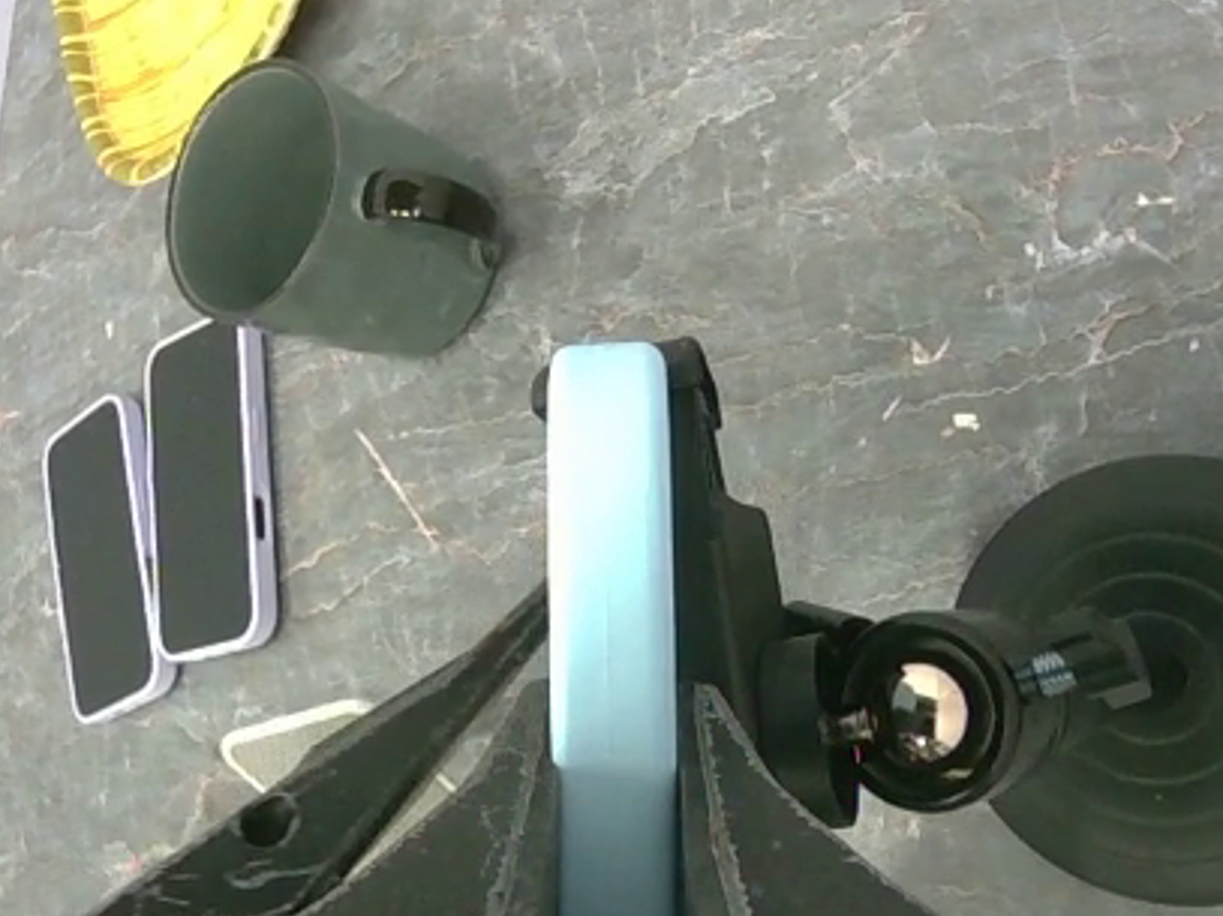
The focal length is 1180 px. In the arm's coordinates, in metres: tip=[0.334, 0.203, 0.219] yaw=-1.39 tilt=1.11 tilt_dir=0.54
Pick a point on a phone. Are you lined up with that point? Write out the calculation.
Phone: pixel (611, 659)
Going straight down, the gripper lands at: (1073, 701)
Error right in the image ≈ 0.020 m (as if seen from straight overhead; perspective puts the point's pixel left of the landing spot)
Error up in the image ≈ 0.004 m
Image right, in the arm's axes = (cos(yaw), sin(yaw)) = (cos(-1.39), sin(-1.39)) = (0.180, -0.984)
Image up, in the arm's axes = (-sin(yaw), cos(yaw)) = (0.984, 0.180)
Move = error right × image right + error up × image up = 0.020 × (0.180, -0.984) + 0.004 × (0.984, 0.180) = (0.008, -0.019) m
Target = tip + move = (0.334, 0.203) + (0.008, -0.019) = (0.342, 0.184) m
Length of the move = √(0.008² + (-0.019)²) = 0.021 m
Lined up (within 0.02 m)? 0.021 ≥ 0.02, so no
